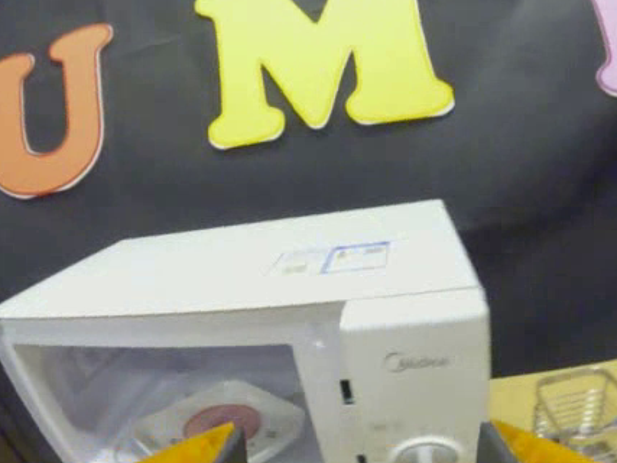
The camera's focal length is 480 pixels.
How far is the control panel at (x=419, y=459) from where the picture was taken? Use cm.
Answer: 25.5 centimeters
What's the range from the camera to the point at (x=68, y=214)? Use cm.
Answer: 72.5 centimeters
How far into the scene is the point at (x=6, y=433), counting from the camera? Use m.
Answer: 0.330 meters
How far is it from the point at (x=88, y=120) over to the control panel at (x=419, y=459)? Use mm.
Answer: 713 millimeters
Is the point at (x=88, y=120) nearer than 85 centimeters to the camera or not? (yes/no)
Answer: Yes
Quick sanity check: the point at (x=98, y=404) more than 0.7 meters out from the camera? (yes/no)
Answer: No
